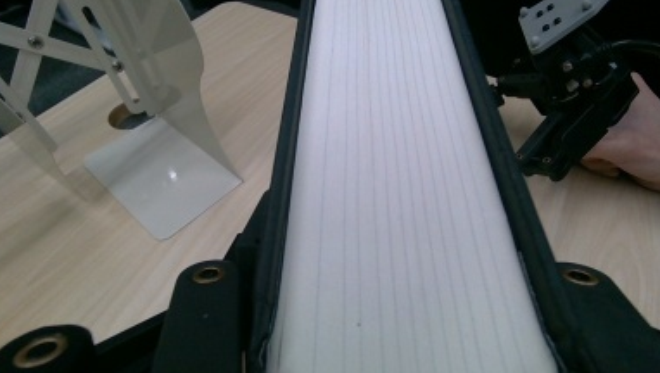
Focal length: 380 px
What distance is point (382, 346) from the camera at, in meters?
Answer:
0.063
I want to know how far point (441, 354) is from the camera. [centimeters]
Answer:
6.2
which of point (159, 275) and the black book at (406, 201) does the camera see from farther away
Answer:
point (159, 275)
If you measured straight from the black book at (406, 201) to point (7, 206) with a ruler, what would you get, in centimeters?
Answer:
37.9
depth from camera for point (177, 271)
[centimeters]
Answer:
28.0
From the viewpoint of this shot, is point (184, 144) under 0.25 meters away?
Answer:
No.
